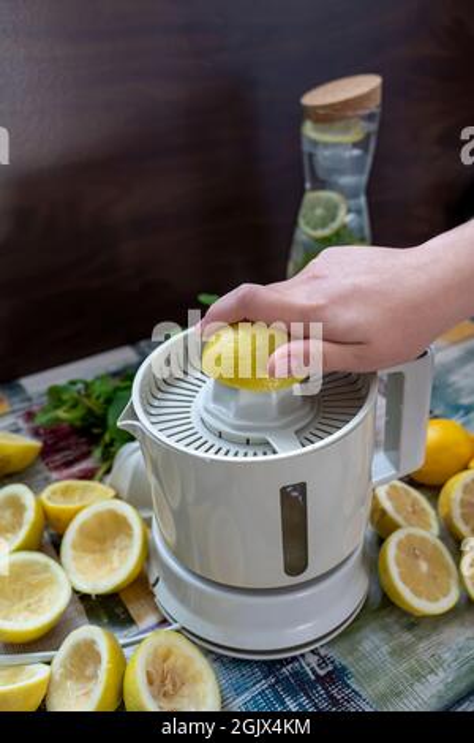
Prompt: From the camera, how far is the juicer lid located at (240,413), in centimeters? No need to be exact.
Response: Around 77 cm.

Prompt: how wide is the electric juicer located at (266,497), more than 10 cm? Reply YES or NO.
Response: YES.

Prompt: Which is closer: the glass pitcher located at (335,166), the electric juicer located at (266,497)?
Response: The electric juicer.

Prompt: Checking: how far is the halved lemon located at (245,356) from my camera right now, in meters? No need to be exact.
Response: Around 0.75 m.

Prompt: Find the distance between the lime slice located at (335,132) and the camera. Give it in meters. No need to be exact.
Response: Around 1.06 m.

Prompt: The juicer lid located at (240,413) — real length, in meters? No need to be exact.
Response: Around 0.15 m.

